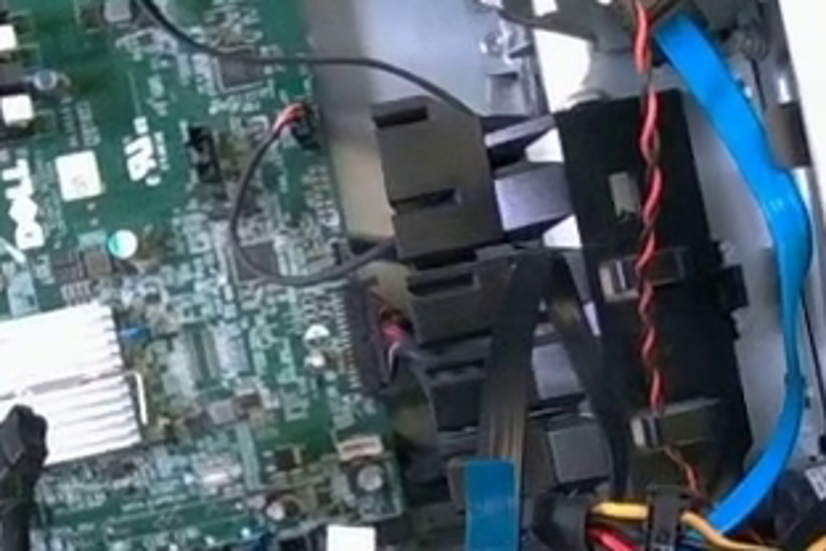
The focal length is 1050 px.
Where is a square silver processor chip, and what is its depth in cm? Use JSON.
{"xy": [56, 364], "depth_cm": 30.7}
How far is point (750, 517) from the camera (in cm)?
24.2
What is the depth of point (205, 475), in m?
0.321
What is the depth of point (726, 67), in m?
0.194
